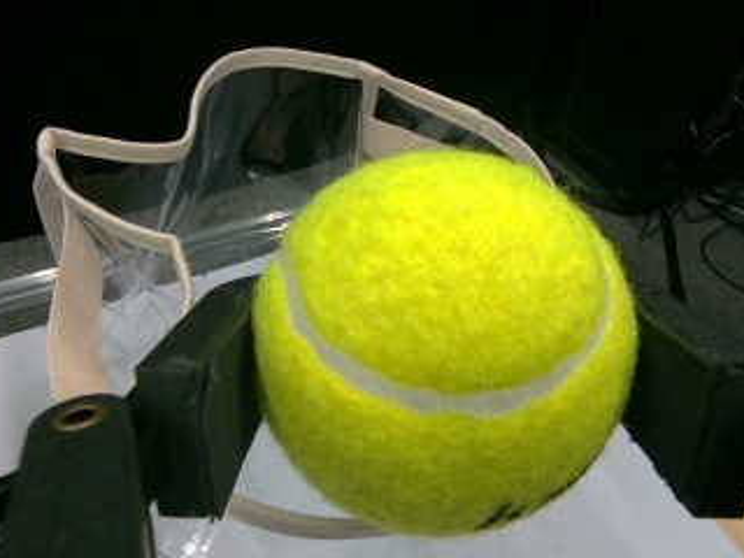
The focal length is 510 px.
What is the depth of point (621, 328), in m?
0.076
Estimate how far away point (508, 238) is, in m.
0.071
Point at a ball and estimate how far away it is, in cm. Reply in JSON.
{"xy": [445, 338], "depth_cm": 6.6}
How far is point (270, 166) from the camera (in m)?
0.374
